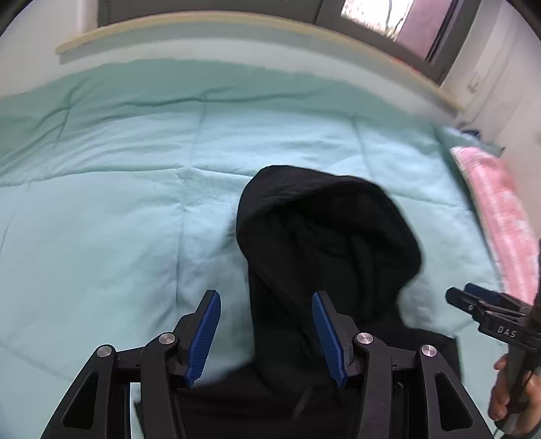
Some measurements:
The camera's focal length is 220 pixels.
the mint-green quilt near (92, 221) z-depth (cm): 23
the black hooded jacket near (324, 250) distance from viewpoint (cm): 28
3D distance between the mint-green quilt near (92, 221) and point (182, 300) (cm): 17
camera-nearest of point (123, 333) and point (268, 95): point (123, 333)
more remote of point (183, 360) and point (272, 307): point (272, 307)
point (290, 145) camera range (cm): 39
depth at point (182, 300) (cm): 22
